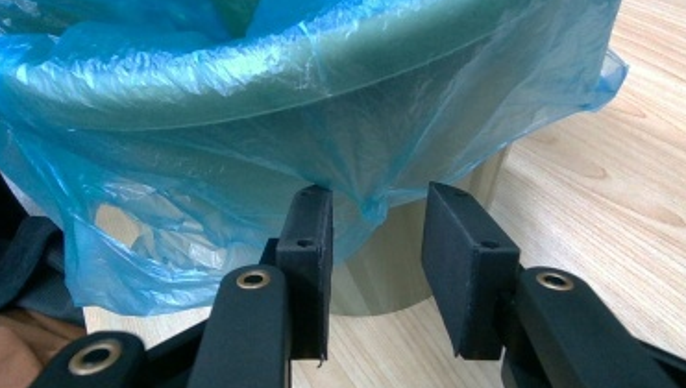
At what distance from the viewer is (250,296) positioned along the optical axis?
64mm

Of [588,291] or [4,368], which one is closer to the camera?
[588,291]

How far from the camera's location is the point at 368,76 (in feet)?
0.273

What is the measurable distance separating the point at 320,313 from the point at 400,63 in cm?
5.3

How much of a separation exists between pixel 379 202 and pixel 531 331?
0.072 meters

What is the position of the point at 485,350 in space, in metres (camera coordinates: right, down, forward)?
(0.029, 0.032, 0.082)

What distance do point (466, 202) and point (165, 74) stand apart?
0.232ft

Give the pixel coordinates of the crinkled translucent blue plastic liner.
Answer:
(228, 154)

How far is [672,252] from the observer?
0.230m

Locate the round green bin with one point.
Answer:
(337, 65)

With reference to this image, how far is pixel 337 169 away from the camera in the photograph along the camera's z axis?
101 mm

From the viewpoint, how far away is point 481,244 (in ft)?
0.255

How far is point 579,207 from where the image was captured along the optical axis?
0.258 meters

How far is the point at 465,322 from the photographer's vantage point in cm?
8.1

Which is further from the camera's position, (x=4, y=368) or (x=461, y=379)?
(x=4, y=368)

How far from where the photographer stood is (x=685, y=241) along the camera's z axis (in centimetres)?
23.2

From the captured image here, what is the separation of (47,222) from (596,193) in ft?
1.565

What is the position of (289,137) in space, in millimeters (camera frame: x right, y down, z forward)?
(-14, -15, 108)

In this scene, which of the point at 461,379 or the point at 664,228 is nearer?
the point at 461,379
